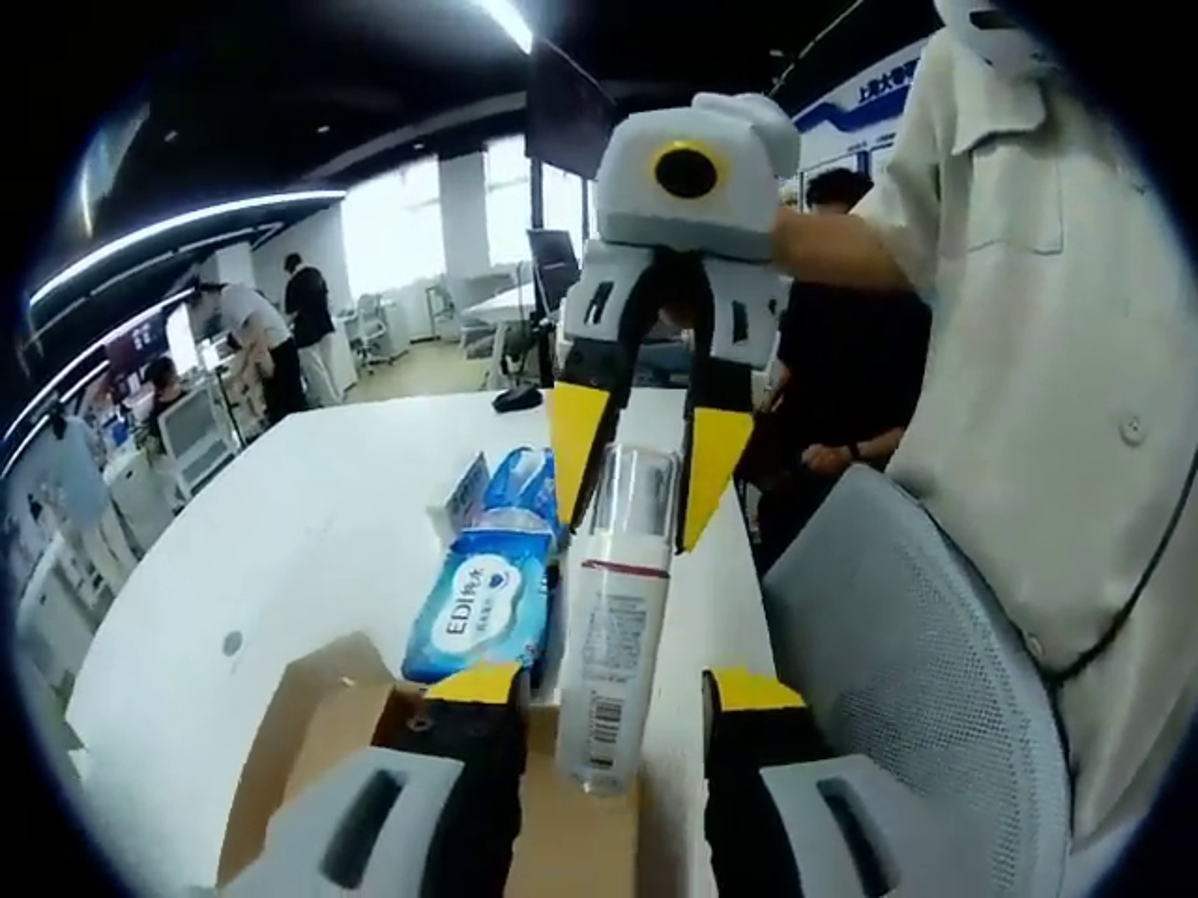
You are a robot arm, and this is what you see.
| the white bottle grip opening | 3 centimetres |
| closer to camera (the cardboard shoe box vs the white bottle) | the white bottle |
